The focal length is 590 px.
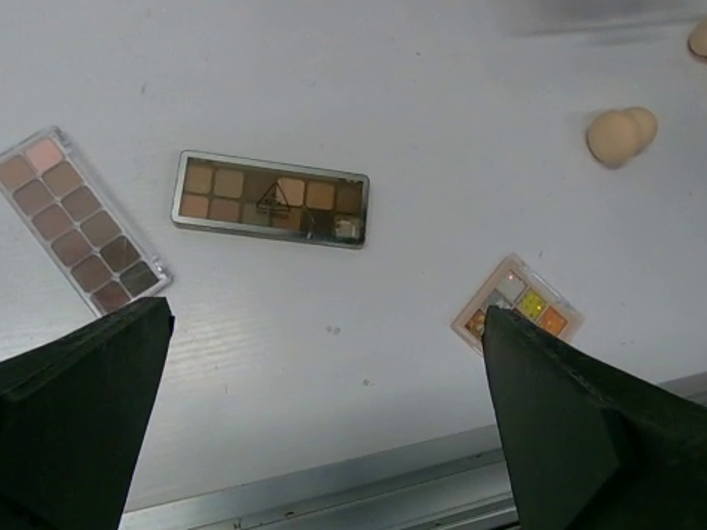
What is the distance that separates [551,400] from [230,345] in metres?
0.297

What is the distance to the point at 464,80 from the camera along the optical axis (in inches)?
17.65

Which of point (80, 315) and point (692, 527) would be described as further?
point (80, 315)

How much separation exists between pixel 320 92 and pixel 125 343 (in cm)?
33.4

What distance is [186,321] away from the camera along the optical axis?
1.219 feet

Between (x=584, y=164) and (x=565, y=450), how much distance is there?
0.401 meters

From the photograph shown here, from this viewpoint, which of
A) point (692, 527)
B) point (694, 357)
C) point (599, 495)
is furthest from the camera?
point (694, 357)

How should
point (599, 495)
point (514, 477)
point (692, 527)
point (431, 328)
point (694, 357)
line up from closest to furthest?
point (692, 527) < point (599, 495) < point (514, 477) < point (431, 328) < point (694, 357)

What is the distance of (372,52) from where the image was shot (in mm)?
439

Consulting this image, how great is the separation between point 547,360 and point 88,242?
0.333 metres

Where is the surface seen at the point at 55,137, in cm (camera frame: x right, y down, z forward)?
(-19.6, -8.4, 37.7)

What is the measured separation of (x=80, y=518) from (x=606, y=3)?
1.777 ft

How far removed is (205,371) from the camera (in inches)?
14.48

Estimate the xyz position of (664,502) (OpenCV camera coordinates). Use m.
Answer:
(0.035, 0.027, 0.066)

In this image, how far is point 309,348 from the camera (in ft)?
1.256

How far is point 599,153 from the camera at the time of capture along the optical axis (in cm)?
44.6

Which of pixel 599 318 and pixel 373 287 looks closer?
pixel 373 287

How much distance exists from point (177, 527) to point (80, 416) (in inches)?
11.15

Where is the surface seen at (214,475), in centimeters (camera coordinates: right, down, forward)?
(-8.5, 12.8, 35.6)

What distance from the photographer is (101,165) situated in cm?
38.2

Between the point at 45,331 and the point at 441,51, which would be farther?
the point at 441,51

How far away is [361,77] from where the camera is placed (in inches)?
17.01

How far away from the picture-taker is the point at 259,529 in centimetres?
35.7
